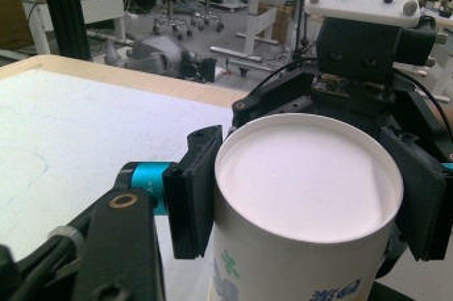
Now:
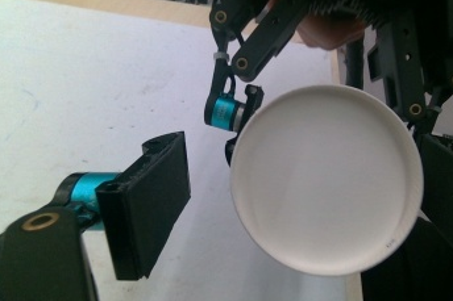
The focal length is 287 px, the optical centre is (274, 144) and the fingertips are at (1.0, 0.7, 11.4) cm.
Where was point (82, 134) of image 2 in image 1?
[85, 200]
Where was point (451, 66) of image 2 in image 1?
[443, 147]
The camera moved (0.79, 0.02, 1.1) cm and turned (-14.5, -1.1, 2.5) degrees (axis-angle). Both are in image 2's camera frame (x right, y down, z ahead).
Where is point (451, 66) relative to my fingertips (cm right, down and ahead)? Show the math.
Same point in image 1: (443, 147)
Lens distortion: small
Without the rotation = (443, 147) rotated by (14.5, 1.1, -2.5) degrees = (455, 65)
Shift in x = 455 - 451 = 4 px, too small to triangulate
Depth ≈ 12.7 cm
Right of the camera = (x - centre x) × depth / focal length = (451 - 274) × 12.7 / 287 = 7.8 cm
Down from the camera = (y - centre y) × depth / focal length = (66 - 144) × 12.7 / 287 = -3.5 cm
Offset = (right, down, depth) - fingertips = (7.8, -3.5, 12.7) - (1.0, 0.7, 11.4) = (6.8, -4.2, 1.3) cm
Between the fingers? no
